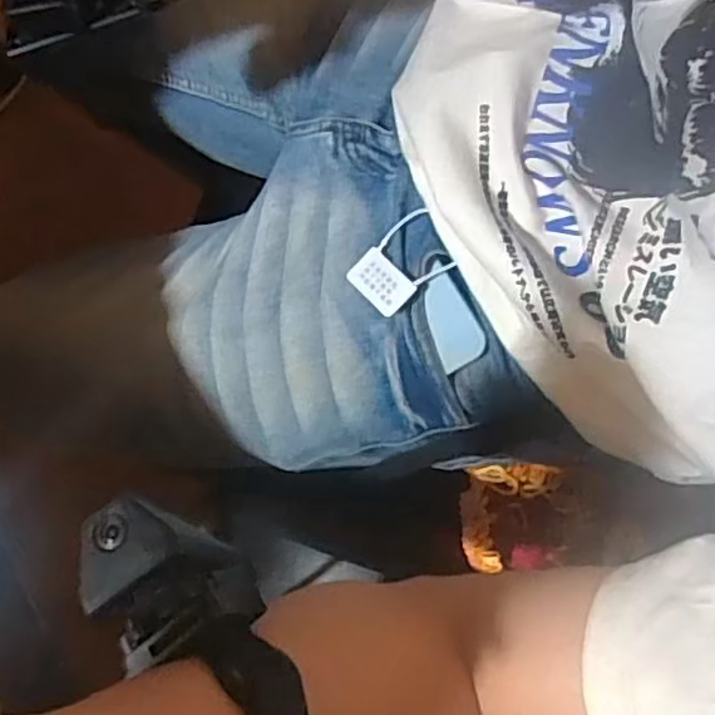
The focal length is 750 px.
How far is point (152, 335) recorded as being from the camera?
0.556 m

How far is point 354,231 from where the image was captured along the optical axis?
47.4cm

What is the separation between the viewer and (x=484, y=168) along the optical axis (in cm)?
39.2

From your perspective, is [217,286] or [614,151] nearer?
[614,151]

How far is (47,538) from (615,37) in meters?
0.480

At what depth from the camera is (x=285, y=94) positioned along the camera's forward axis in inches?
20.72

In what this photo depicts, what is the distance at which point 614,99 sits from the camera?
36.4 cm

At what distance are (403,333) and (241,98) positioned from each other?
22.5cm

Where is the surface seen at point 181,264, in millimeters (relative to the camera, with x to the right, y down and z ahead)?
(-122, -66, 521)

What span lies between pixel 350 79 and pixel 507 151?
0.158m

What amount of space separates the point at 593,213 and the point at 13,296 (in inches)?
17.39

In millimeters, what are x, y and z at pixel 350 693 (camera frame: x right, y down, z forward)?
(-2, 118, 280)

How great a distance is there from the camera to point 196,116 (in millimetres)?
575

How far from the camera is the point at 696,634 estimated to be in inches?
10.63

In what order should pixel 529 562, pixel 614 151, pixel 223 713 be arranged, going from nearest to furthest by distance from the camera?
pixel 223 713
pixel 614 151
pixel 529 562

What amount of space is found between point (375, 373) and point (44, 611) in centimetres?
27.5

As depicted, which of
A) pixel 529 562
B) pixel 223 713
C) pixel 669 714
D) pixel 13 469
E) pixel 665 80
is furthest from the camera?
pixel 529 562

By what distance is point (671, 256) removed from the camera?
34.7 cm

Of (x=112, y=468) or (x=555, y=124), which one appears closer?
(x=555, y=124)

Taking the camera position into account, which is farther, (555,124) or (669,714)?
(555,124)

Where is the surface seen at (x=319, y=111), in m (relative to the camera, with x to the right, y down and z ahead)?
(-0.026, -0.167, 0.495)

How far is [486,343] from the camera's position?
45.8cm

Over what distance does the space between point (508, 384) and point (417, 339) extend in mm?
65
